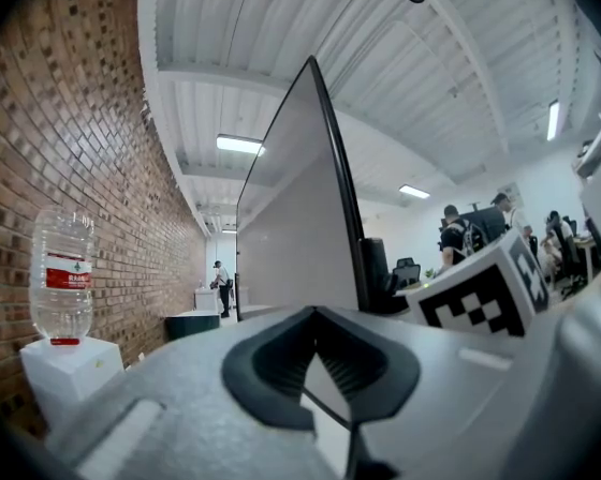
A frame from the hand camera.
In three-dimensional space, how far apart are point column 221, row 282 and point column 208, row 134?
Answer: 2.60 m
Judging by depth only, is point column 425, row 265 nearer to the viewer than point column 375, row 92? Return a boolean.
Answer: false
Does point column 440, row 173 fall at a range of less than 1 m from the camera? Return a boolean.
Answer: false
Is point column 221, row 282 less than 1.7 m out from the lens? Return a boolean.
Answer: false
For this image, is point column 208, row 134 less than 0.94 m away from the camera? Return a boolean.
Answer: false
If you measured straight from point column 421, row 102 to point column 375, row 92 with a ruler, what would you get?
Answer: 0.58 m
